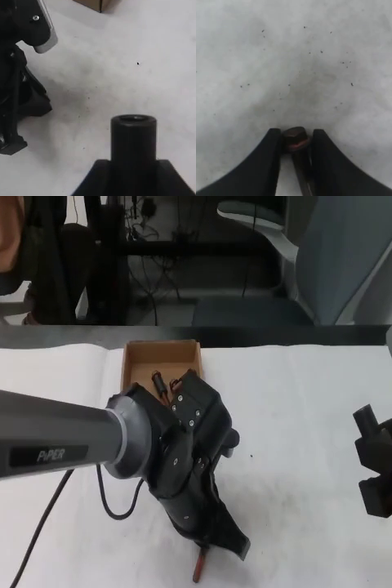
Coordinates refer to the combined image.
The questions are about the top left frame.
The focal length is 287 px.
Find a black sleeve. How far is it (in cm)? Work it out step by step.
Position in the image: (133, 158)
Opposite edges: (110, 162), (155, 164)
Size in the image = √((155 - 110)² + (164 - 162)²) = 45 px
Physical size ≈ 1.7 cm
Depth = focal length · physical size / size in the image = 287 · 1.7 / 45 = 10.8 cm
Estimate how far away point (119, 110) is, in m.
0.378
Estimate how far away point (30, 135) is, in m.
0.358
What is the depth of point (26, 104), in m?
0.311
